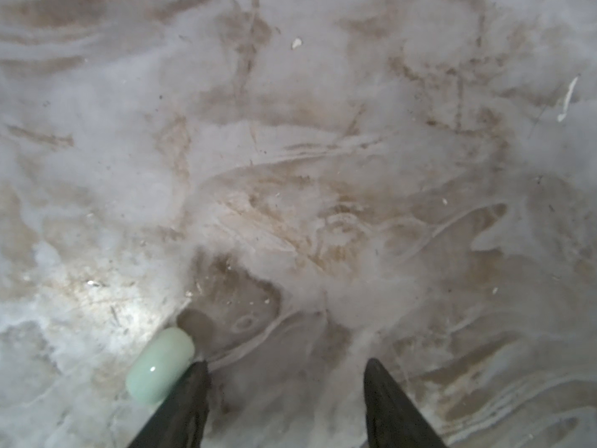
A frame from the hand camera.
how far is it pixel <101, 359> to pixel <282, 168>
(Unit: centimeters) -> Approx. 8.4 cm.
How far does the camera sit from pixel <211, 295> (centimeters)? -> Approx. 9.6 cm.
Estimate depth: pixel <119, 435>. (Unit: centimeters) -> Approx. 9.4 cm.
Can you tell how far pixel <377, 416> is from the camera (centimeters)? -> Approx. 8.4 cm.
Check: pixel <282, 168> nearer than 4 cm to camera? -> No.
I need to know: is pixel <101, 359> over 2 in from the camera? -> Yes.
